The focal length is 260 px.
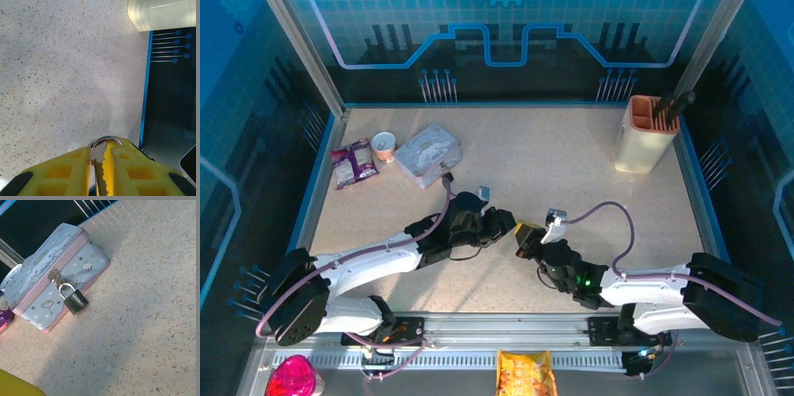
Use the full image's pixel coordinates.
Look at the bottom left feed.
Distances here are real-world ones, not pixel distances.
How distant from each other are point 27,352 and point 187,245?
0.306 meters

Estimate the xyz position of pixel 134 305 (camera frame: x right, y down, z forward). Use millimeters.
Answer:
(47, 11, 340)

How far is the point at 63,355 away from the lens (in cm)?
37.3

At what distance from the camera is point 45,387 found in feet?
1.160

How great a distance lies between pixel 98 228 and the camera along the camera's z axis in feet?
1.898

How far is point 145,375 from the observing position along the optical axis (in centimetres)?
26.1

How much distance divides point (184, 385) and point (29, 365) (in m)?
0.270

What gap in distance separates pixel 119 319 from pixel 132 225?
0.213 m

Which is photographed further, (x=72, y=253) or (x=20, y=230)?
(x=20, y=230)

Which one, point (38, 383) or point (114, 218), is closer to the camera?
point (38, 383)

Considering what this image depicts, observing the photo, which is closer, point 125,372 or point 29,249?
point 125,372

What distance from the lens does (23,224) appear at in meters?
0.772

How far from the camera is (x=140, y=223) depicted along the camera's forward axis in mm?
466

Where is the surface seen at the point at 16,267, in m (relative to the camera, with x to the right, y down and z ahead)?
(-0.190, -0.071, 0.600)

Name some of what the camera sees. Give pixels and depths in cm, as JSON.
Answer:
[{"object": "pale blue tin", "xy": [57, 282], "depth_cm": 41.6}, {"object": "tiny dark padlock", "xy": [75, 300], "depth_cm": 40.8}]

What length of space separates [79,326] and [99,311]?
0.129 ft

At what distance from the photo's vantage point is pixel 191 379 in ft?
0.745

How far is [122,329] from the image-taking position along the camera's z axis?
326 mm
